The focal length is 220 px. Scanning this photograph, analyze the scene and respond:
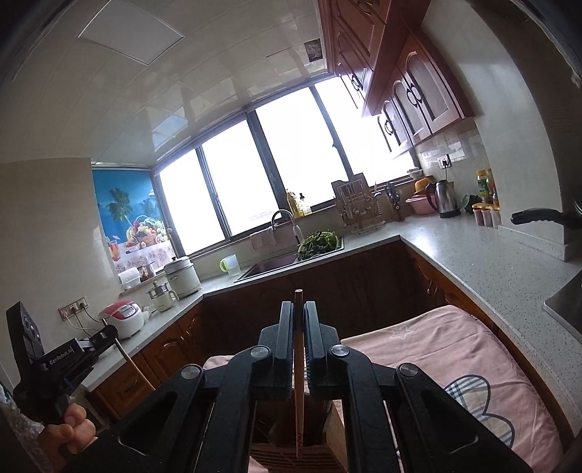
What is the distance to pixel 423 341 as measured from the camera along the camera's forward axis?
426mm

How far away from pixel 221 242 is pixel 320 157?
1.29 m

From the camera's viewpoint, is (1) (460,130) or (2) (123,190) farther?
(2) (123,190)

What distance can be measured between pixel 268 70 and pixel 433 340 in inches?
77.78

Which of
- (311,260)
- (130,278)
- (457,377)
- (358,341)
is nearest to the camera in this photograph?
(457,377)

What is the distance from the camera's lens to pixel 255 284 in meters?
1.44

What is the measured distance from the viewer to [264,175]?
6.706 feet

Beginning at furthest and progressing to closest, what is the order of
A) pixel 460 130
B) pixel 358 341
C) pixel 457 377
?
pixel 460 130
pixel 358 341
pixel 457 377

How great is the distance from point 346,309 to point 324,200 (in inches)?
40.06

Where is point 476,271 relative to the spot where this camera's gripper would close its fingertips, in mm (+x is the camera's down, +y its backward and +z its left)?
(27, -360, -519)

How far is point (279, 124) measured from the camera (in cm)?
191.1

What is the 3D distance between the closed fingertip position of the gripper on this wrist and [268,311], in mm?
1404

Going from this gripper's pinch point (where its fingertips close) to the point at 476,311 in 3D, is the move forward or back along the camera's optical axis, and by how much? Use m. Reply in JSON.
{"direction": "forward", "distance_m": 0.295}

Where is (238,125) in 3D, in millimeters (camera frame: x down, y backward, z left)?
(-1258, -1970, 580)

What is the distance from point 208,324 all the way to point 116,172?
5.846ft

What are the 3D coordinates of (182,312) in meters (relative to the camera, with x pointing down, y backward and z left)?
(0.413, -1.296, 0.745)

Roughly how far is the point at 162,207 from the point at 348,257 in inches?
85.15

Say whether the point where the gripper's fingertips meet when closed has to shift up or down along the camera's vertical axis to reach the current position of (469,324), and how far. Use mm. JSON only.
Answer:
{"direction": "down", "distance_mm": 138}

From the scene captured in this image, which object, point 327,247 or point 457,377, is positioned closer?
point 457,377

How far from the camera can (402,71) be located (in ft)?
2.39

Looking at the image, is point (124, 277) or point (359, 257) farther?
point (124, 277)

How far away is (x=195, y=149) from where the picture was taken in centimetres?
207.4

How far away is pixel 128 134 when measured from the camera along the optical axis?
51.93 inches

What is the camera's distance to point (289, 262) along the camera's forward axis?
165.7cm

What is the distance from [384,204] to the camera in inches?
61.00

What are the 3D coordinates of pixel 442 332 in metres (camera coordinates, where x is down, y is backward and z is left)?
(0.194, -0.415, -0.343)

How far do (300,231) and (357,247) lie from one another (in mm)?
580
